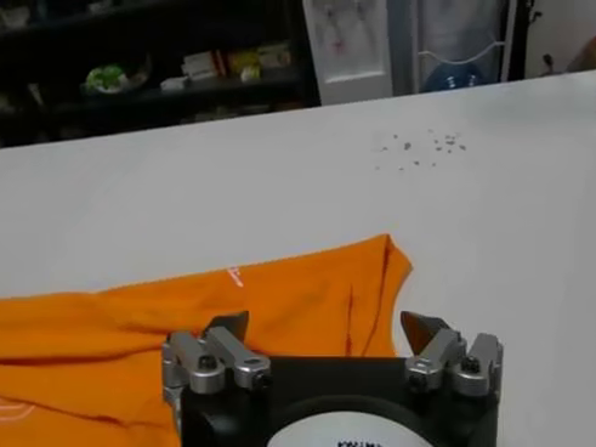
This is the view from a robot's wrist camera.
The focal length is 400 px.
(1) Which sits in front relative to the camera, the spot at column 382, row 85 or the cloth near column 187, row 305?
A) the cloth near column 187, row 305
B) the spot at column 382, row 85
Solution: A) the cloth near column 187, row 305
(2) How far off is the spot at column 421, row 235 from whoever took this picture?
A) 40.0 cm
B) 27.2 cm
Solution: A) 40.0 cm
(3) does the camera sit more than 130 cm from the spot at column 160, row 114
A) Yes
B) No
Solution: A) Yes
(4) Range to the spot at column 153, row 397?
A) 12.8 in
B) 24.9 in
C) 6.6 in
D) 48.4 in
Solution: A) 12.8 in
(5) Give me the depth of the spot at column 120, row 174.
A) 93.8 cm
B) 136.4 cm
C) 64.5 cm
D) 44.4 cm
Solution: C) 64.5 cm
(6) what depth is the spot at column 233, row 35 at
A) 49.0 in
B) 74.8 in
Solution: B) 74.8 in
